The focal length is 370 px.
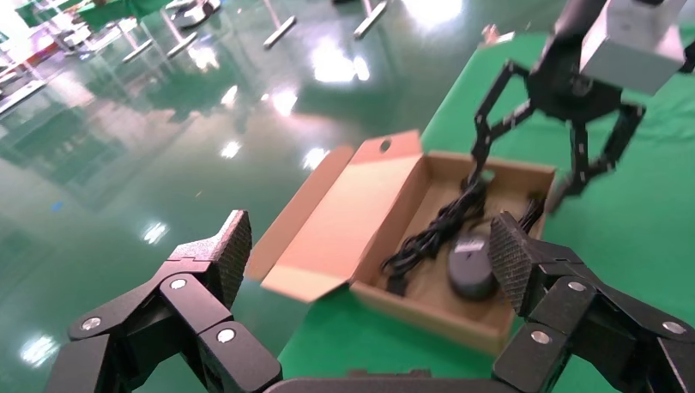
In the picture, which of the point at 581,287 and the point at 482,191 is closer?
the point at 581,287

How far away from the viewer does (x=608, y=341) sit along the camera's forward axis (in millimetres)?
98

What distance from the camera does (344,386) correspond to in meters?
0.070

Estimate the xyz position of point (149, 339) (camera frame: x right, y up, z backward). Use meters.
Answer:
(-0.053, -0.038, -0.098)

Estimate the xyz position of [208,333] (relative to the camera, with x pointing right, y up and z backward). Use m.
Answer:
(-0.033, -0.032, -0.087)

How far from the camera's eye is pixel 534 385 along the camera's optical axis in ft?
0.233

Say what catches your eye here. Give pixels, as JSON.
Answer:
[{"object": "box", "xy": [429, 306]}]

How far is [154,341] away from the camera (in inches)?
3.91

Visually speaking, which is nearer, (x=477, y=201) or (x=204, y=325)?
(x=204, y=325)

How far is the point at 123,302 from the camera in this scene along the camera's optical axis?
100 mm

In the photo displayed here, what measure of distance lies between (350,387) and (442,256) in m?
0.448

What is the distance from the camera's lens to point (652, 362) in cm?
8.8

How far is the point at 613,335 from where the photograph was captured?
97mm

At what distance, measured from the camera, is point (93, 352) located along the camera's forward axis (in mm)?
82

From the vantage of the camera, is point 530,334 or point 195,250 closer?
point 530,334

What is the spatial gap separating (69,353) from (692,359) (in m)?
0.137

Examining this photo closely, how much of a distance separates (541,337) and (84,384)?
0.320 ft

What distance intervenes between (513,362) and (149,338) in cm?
9.0
